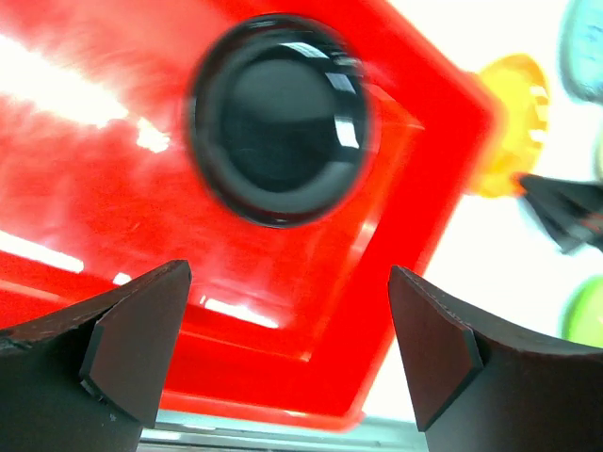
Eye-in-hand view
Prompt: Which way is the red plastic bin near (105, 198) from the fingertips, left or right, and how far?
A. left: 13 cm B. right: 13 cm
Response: A

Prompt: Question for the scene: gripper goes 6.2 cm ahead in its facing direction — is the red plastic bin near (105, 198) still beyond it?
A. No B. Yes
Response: B

